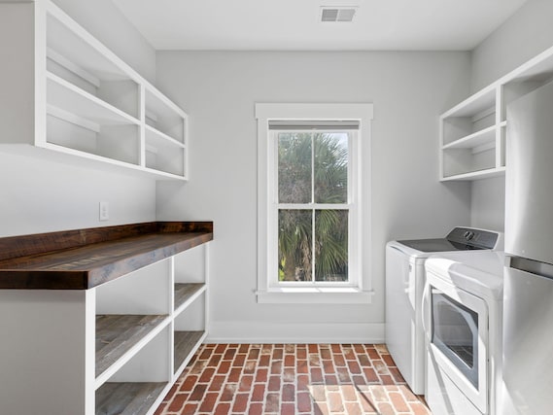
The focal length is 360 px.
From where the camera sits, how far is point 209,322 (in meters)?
3.02

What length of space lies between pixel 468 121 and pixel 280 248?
1.86 metres

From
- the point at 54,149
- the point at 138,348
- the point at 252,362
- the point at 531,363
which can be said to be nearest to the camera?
the point at 531,363

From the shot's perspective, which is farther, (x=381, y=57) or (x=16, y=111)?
(x=381, y=57)

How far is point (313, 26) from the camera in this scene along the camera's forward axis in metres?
2.61

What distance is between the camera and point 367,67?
3.02 meters

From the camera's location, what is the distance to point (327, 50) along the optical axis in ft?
9.81

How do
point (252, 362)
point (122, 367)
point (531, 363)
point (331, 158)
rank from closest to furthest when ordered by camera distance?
point (531, 363)
point (122, 367)
point (252, 362)
point (331, 158)

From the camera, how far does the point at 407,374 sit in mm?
2328

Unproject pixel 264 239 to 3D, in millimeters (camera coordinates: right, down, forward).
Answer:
(-101, 272, 3028)

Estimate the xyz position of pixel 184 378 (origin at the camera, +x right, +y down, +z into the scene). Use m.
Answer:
(-0.63, 1.16, 2.39)

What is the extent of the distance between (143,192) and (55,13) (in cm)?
158

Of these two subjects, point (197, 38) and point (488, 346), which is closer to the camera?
point (488, 346)

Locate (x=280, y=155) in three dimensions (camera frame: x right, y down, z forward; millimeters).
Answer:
(32, -463, 3153)

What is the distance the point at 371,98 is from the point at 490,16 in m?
0.94

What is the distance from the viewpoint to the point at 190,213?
9.91 feet

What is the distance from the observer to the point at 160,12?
95.0 inches

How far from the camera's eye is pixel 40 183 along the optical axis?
1.65 meters

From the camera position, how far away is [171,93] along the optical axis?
3014mm

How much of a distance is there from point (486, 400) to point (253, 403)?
1233mm

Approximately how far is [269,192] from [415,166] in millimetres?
1245

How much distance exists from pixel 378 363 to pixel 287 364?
669mm

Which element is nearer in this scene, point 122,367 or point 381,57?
point 122,367
